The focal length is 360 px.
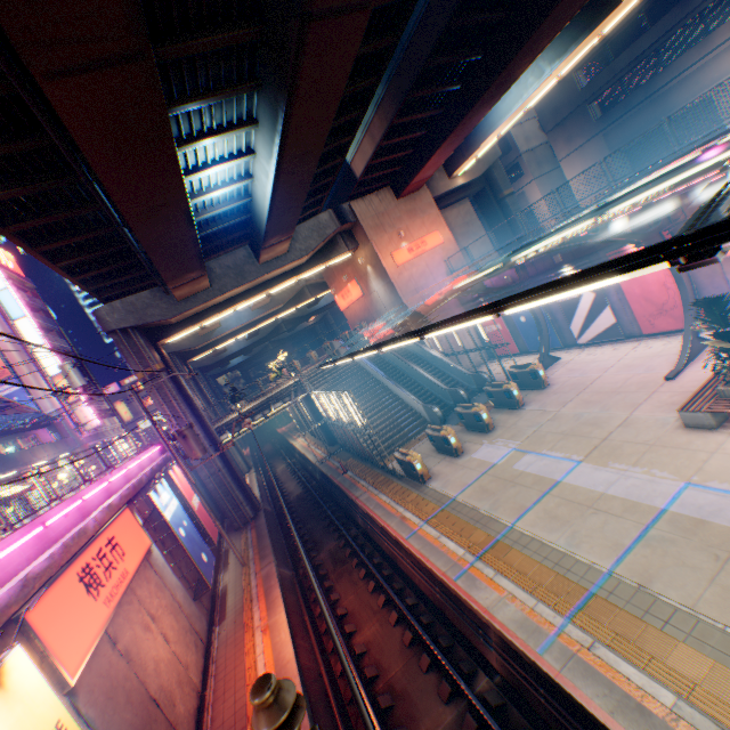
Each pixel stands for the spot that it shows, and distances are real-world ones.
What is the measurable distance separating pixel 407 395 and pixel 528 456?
1015 cm

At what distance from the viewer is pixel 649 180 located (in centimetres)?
839

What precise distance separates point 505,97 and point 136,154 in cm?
2195

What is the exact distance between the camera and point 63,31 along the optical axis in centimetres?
602

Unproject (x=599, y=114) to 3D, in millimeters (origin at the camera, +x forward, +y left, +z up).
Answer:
(33062, -21232, 22679)

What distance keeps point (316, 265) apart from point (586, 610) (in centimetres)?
2388

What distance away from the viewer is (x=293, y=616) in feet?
43.1

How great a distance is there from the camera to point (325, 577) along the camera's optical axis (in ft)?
50.5

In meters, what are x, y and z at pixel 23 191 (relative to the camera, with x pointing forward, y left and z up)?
(10.40, 9.73, 4.96)

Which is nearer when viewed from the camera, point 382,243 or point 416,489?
point 416,489

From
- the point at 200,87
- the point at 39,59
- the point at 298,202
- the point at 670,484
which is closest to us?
the point at 39,59

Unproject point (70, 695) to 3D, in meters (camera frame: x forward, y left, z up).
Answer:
(6.61, 5.34, -5.98)

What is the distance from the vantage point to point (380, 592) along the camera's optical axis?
1289cm

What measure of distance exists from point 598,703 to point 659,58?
41.1 meters

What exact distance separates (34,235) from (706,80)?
41569 millimetres

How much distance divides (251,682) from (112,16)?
50.9ft

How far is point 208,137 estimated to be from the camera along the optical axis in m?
12.1

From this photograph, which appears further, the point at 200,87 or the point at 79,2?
the point at 200,87

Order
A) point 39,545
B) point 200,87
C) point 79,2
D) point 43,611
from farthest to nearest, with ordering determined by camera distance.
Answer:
point 200,87, point 39,545, point 43,611, point 79,2

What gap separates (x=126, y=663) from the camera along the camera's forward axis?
27.6 ft

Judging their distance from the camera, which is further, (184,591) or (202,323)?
(202,323)

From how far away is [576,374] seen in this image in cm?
1784

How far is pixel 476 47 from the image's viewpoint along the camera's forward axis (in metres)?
16.1
